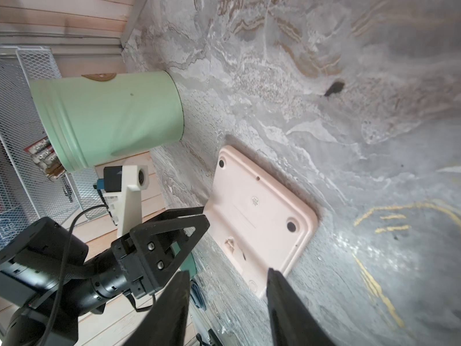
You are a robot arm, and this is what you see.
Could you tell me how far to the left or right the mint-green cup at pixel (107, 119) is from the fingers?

Roughly 14.7 centimeters to the left.

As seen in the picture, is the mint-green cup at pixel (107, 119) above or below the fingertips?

In the picture, the mint-green cup at pixel (107, 119) is above the fingertips.

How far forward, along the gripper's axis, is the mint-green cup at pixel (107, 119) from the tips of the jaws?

It's 16.8 centimeters.

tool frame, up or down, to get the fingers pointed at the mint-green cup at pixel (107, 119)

Go up.

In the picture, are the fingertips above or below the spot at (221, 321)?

In the picture, the fingertips are above the spot at (221, 321).

